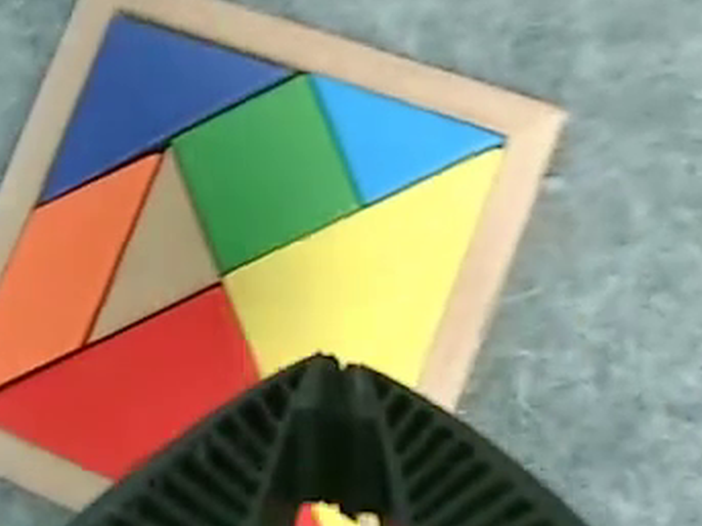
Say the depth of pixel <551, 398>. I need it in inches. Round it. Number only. 8
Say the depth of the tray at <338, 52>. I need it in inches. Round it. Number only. 8
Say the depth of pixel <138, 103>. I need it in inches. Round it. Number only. 9
